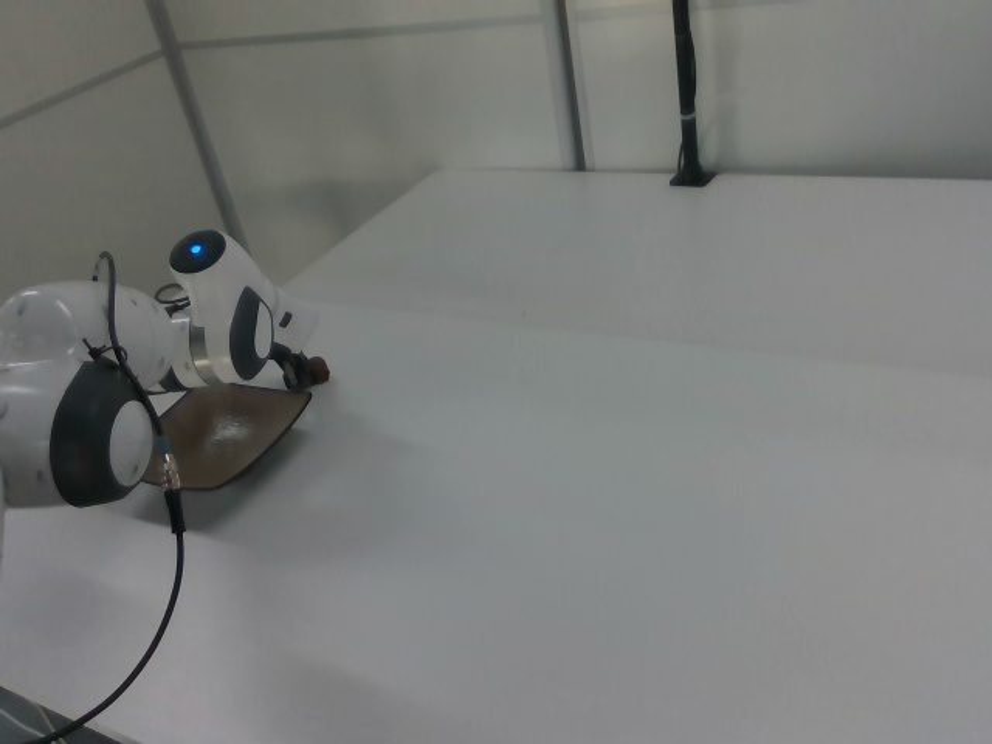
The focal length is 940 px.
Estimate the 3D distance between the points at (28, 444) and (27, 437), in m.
0.005
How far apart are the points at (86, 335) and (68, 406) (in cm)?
9.8
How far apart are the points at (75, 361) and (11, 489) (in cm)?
11.3
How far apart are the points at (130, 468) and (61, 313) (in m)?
0.15
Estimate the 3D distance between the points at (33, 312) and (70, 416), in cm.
12.5
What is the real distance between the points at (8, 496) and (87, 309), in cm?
16.9
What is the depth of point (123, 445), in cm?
72.8
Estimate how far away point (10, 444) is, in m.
0.71
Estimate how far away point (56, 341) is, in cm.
77.8
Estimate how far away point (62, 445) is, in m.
0.71
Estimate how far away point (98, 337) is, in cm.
80.2
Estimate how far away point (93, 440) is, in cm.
71.0
